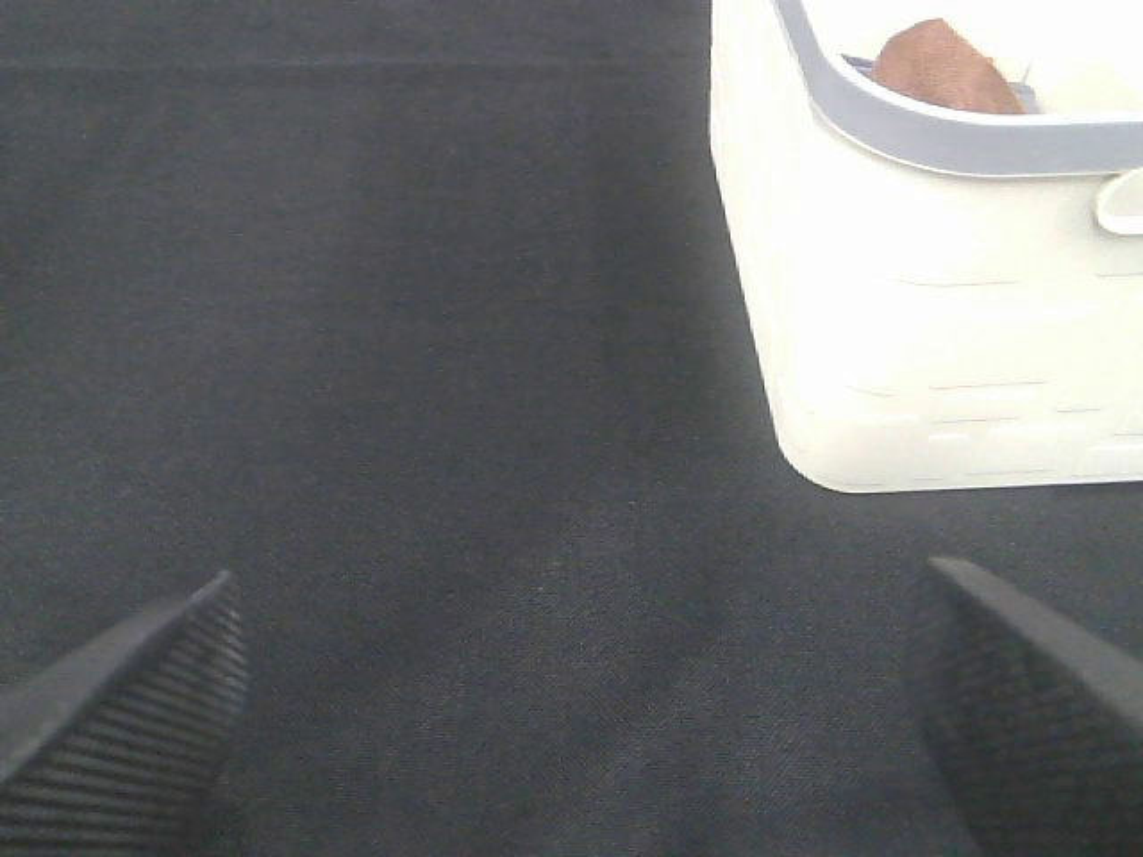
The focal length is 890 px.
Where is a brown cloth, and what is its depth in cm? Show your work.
Position in the image: (947, 68)
Opposite edges: (890, 41), (1026, 109)
Span in pixels = √((1026 − 890)² + (109 − 41)²) = 152 px
Real span ≈ 8.0 cm
Distance from the camera = focal length × real span / span in pixels = 890 × 8.0 / 152 = 46.8 cm
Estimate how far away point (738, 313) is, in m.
0.499
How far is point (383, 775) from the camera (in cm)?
34.7
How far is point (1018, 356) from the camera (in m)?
0.335
